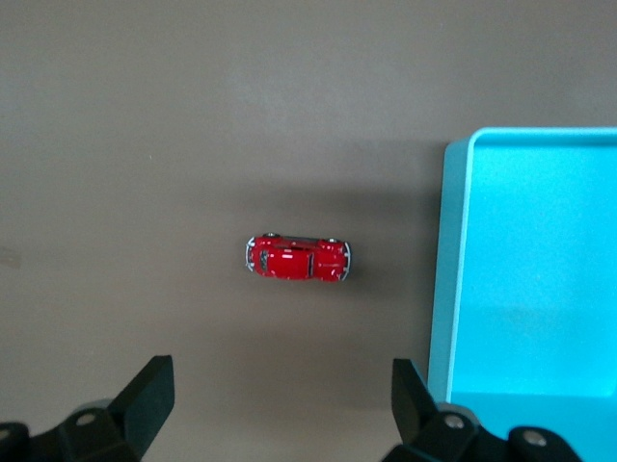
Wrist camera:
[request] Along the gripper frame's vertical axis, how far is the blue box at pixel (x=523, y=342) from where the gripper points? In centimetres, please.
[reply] 10 cm down.
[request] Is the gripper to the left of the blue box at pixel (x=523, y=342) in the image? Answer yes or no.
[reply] Yes.
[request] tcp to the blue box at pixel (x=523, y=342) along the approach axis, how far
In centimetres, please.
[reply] Approx. 26 cm.
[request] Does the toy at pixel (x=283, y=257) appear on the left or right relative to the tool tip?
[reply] Left.
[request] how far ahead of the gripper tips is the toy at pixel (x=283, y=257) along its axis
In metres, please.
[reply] Approx. 0.23 m.
